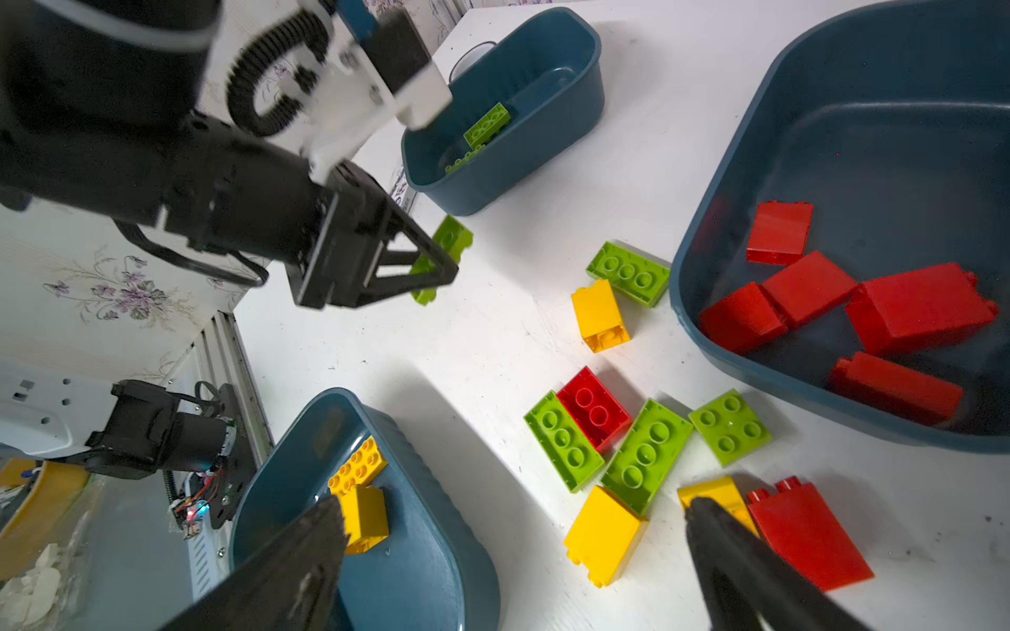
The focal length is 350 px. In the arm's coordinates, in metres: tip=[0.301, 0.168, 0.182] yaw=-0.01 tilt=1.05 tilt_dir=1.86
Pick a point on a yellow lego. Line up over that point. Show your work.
Yellow lego: pixel (608, 529)
Spot straight below the gripper: (621, 517)
Error right in the picture ≈ -0.009 m
Error up in the picture ≈ -0.006 m
Picture right, in the arm's axes = (cos(yaw), sin(yaw)) = (cos(-0.01), sin(-0.01)) = (1.000, -0.010)
Picture up, in the arm's axes = (-sin(yaw), cos(yaw)) = (0.010, 1.000)
Move = error right × picture right + error up × picture up = -0.009 × (1.000, -0.010) + (-0.006) × (0.010, 1.000) = (-0.009, -0.006) m
Goal = tip + move = (0.301, 0.168) + (-0.009, -0.006) = (0.292, 0.162) m
Length of the move = √((-0.009)² + (-0.006)²) = 0.011 m
Lined up already (within 0.02 m)? 0.011 < 0.02, so yes
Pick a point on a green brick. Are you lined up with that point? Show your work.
Green brick: pixel (576, 461)
Spot straight below the gripper: (621, 517)
Error right in the picture ≈ -0.031 m
Error up in the picture ≈ 0.034 m
Picture right, in the arm's axes = (cos(yaw), sin(yaw)) = (cos(-0.01), sin(-0.01)) = (1.000, -0.010)
Picture up, in the arm's axes = (-sin(yaw), cos(yaw)) = (0.010, 1.000)
Move = error right × picture right + error up × picture up = -0.031 × (1.000, -0.010) + 0.034 × (0.010, 1.000) = (-0.031, 0.034) m
Goal = tip + move = (0.301, 0.168) + (-0.031, 0.034) = (0.270, 0.202) m
Length of the move = √((-0.031)² + 0.034²) = 0.046 m
Lined up (within 0.02 m)? 0.046 ≥ 0.02, so no
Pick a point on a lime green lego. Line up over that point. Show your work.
Lime green lego: pixel (727, 424)
Spot straight below the gripper: (621, 517)
Error right in the picture ≈ 0.068 m
Error up in the picture ≈ 0.045 m
Picture right, in the arm's axes = (cos(yaw), sin(yaw)) = (cos(-0.01), sin(-0.01)) = (1.000, -0.010)
Picture up, in the arm's axes = (-sin(yaw), cos(yaw)) = (0.010, 1.000)
Move = error right × picture right + error up × picture up = 0.068 × (1.000, -0.010) + 0.045 × (0.010, 1.000) = (0.068, 0.044) m
Goal = tip + move = (0.301, 0.168) + (0.068, 0.044) = (0.369, 0.212) m
Length of the move = √(0.068² + 0.044²) = 0.081 m
Lined up already (within 0.02 m)? 0.081 ≥ 0.02, so no
